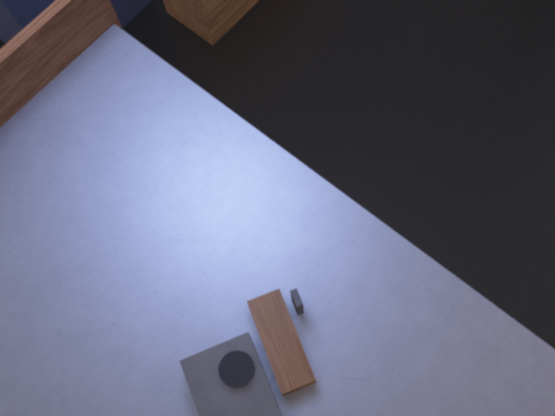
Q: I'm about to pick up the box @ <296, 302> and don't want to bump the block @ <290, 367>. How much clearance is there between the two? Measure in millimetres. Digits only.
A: 12
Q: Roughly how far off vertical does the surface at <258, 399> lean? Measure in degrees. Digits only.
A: 90
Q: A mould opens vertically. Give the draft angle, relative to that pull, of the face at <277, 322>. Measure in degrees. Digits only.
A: 90
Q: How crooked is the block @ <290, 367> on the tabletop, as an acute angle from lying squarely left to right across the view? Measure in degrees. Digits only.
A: 69
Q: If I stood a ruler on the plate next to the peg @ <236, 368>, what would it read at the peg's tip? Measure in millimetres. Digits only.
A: 7
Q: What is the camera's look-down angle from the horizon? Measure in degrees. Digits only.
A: 68
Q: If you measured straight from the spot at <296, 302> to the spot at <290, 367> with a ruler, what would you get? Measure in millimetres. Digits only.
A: 96
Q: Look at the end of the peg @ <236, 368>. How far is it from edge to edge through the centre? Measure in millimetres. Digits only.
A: 52
